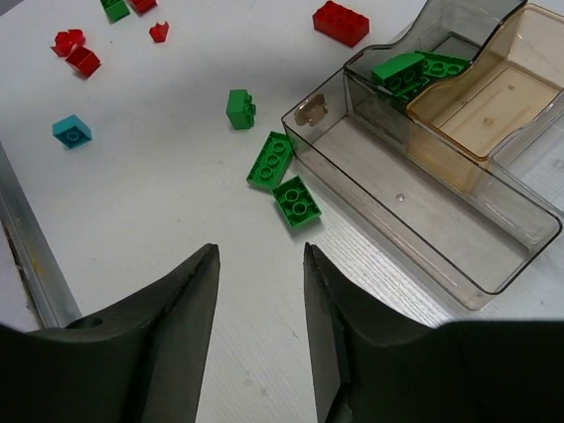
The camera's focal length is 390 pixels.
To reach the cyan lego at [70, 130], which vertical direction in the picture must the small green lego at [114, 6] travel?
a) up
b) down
b
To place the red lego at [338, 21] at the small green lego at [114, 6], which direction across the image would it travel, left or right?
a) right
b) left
b
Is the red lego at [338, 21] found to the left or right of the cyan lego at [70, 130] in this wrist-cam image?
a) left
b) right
b
